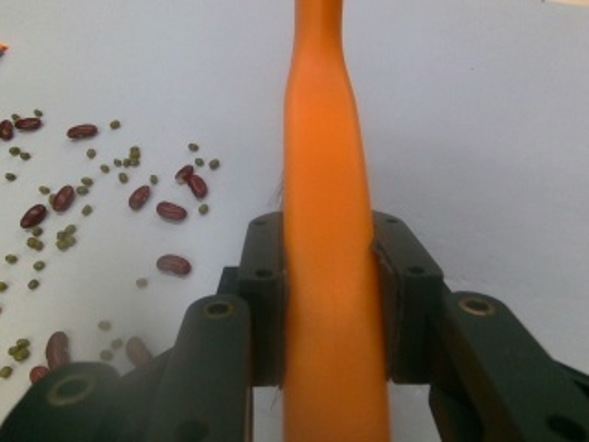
what's the real distance point 138,284 to point 133,146
Use a full sentence.
Answer: Point 133,146 lies at a distance from point 138,284 of about 8.5 cm.
how far away is point 573,225 from the camera in this shot
Use a full sentence.
Answer: The distance between the lens and point 573,225 is 18.4 cm.
Determine the distance from point 115,315 to point 218,336. Use a full sentence.
Answer: In the real scene, point 115,315 and point 218,336 are separated by 13.5 cm, point to point.
